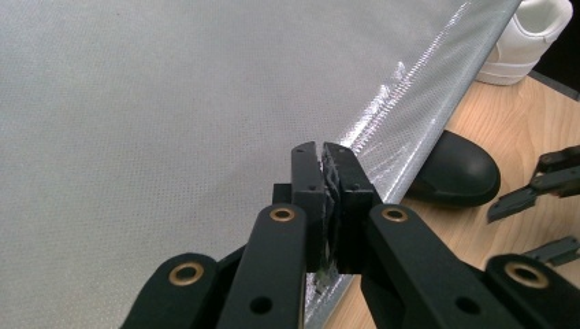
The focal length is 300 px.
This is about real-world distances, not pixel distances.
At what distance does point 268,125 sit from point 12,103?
0.102m

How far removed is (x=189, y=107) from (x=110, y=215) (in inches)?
2.23

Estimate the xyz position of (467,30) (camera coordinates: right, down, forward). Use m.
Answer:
(0.096, -0.073, 0.160)

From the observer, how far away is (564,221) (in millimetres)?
331

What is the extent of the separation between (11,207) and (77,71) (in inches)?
2.60

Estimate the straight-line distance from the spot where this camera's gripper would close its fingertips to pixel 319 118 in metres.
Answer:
0.038

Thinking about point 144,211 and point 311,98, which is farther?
point 311,98

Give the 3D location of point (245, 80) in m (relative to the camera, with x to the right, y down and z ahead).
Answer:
(-0.022, -0.041, 0.145)

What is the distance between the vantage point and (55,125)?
0.417 feet

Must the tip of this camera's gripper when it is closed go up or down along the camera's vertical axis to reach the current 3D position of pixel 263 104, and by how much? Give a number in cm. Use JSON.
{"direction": "up", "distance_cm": 3.0}

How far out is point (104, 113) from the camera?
0.132 m

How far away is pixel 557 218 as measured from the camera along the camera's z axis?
13.06 inches

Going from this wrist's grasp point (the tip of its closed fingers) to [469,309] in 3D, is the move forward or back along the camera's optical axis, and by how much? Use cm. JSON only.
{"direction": "back", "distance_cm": 6.4}

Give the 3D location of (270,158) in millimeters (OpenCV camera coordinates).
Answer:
(-9, -3, 128)

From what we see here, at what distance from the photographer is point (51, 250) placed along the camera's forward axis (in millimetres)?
100

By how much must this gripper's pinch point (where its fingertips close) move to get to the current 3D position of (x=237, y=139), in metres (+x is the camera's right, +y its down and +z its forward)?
(-0.034, -0.014, 0.024)

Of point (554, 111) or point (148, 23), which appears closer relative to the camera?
point (148, 23)

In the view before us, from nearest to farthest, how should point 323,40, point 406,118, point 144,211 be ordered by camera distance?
point 144,211
point 406,118
point 323,40

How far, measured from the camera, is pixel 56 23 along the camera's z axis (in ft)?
0.471

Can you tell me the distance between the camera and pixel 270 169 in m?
0.123

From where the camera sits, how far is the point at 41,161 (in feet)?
0.400

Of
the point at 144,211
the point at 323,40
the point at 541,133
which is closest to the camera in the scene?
the point at 144,211

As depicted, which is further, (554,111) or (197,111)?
(554,111)

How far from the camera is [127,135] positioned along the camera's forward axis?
0.426 feet

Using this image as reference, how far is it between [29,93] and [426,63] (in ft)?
0.613

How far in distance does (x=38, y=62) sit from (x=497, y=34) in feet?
0.751

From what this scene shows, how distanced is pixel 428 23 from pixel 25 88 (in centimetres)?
20.1
